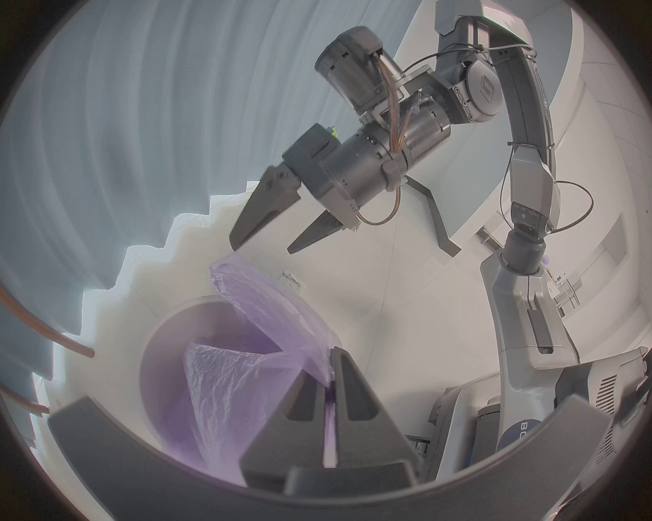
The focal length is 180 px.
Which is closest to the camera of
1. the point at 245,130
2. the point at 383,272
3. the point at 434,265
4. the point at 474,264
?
the point at 245,130

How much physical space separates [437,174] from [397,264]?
1.63 metres

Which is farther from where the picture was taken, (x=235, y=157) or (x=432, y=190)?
(x=432, y=190)

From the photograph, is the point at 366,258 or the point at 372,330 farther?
the point at 366,258

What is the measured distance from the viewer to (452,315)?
0.71 m

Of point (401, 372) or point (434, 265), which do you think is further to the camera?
point (434, 265)

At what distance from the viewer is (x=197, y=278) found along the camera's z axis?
459mm

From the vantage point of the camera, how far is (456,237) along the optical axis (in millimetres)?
1009

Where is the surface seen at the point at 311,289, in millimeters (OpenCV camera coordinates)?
(-49, 93, 577)

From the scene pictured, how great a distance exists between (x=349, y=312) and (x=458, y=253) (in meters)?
1.15

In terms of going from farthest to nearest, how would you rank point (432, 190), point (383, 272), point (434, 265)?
point (432, 190), point (434, 265), point (383, 272)

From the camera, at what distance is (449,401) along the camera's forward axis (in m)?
0.28

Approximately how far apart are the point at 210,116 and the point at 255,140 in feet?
0.87

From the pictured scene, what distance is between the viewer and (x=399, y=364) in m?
0.49

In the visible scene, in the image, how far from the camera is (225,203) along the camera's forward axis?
0.70 metres

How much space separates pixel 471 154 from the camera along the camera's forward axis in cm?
114.0

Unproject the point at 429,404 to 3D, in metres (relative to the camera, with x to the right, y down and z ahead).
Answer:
(0.341, 0.469, 0.424)

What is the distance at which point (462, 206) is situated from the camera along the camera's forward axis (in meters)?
1.03

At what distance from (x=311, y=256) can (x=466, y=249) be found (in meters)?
1.46

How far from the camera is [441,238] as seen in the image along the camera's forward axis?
1122 mm

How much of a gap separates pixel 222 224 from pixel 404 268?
82.6 centimetres

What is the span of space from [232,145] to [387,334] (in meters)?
0.88

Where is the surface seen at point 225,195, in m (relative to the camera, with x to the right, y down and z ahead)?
(-0.446, -0.293, 0.694)
